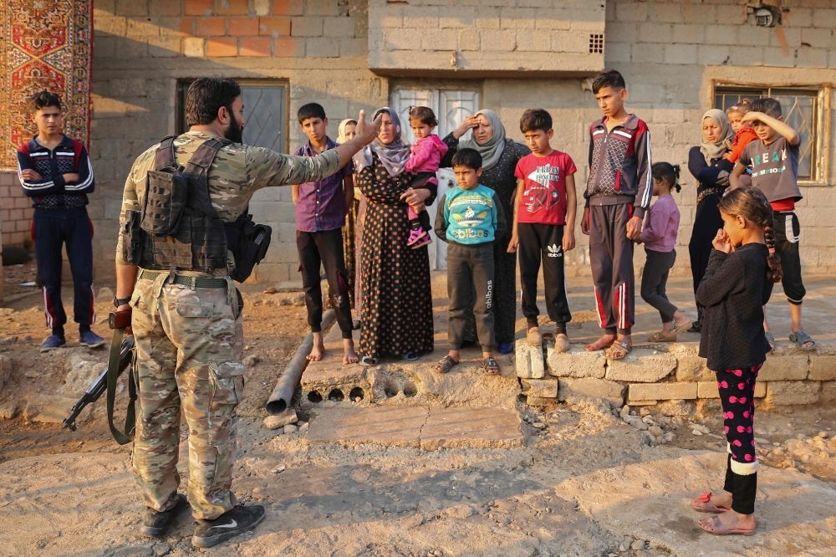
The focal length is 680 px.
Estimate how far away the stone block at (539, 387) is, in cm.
450.8
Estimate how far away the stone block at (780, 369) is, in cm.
454.3
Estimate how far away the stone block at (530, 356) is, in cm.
452.0
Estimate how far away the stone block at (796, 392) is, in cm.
457.4
